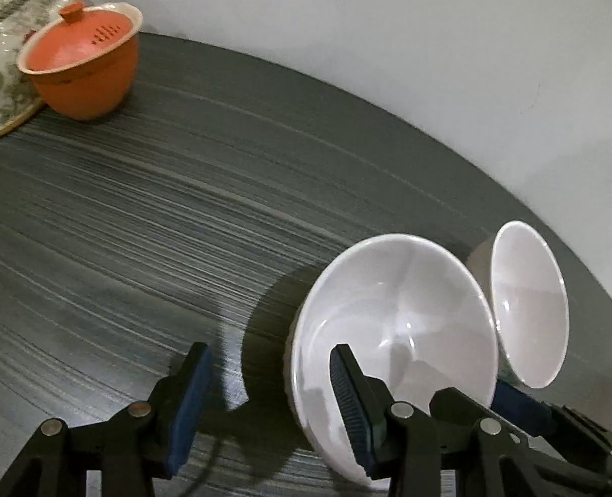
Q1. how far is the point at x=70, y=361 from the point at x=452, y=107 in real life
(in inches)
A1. 11.8 inches

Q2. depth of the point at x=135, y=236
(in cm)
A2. 14.8 centimetres

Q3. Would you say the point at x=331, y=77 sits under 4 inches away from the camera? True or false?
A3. False

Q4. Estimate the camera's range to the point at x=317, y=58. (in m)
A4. 0.200 metres

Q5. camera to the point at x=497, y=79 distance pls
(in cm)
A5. 16.1 centimetres

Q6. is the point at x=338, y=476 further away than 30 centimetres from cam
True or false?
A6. False

